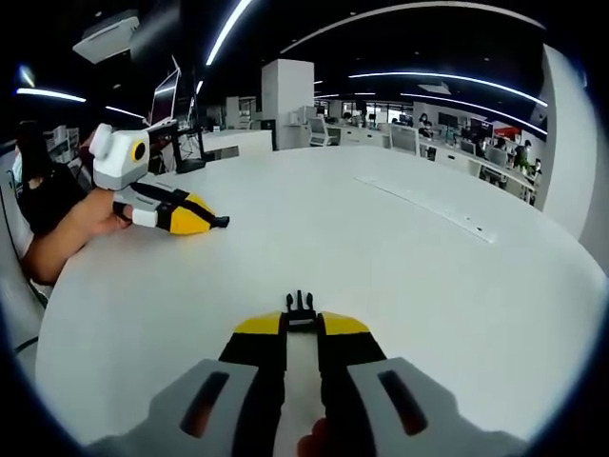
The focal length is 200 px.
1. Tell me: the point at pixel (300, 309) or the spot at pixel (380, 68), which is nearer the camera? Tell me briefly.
The point at pixel (300, 309) is the nearer one.
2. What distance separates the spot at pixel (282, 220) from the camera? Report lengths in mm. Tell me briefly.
Around 253 millimetres.
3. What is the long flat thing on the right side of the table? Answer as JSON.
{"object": "long, thin white strip"}
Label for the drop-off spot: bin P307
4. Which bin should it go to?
P307
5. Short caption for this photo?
Handheld grippers over a white office table
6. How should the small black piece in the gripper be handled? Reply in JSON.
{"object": "small black pronged piece", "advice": "Hold it gently by its base and avoid bending the prongs"}
